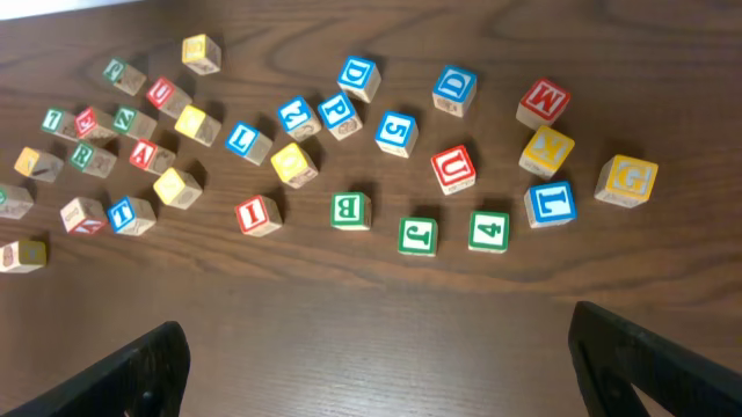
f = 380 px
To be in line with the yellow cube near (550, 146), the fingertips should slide 147 millimeters to the right.
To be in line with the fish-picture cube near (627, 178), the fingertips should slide 198 millimeters to the right.
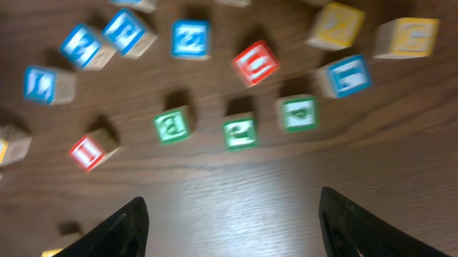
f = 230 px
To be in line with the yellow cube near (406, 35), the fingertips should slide 152 millimeters to the right.
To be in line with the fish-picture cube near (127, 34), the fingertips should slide 91 millimeters to the left.
